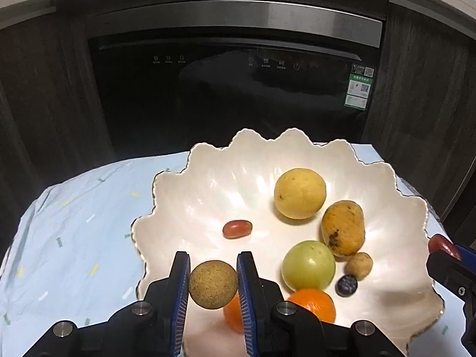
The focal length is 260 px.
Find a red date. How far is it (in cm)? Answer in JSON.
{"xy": [233, 229], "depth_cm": 26.1}
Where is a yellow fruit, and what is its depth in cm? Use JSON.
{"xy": [300, 194], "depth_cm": 24.8}
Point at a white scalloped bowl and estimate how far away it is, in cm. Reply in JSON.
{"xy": [224, 184], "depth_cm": 28.9}
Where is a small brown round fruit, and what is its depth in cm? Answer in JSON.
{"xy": [212, 284], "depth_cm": 10.3}
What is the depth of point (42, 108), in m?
0.443
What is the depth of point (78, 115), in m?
0.556
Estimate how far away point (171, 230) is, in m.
0.236
